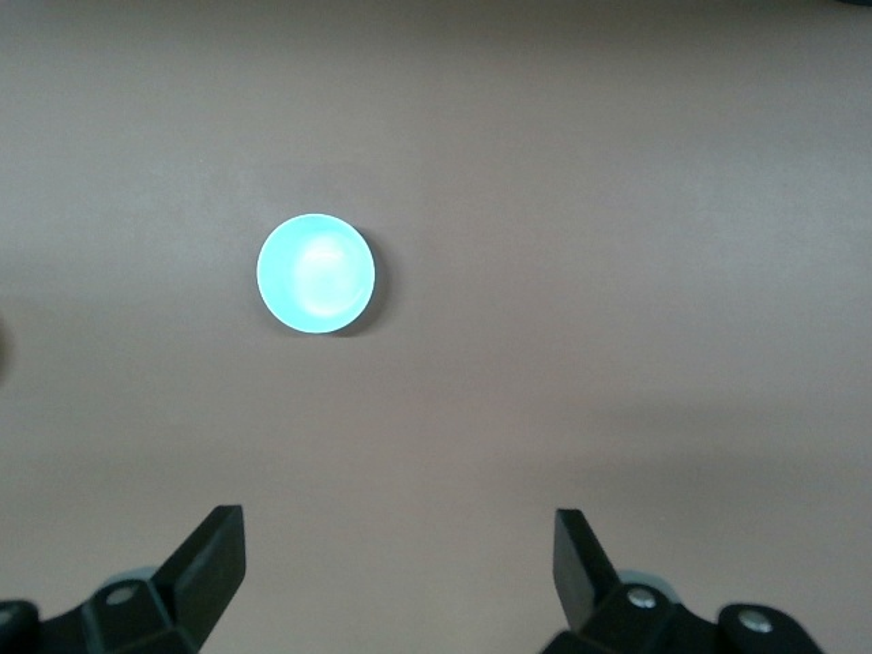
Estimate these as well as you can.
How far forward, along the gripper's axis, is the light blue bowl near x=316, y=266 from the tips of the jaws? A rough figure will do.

41 cm

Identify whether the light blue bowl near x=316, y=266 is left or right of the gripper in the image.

left

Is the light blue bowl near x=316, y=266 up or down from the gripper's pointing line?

up

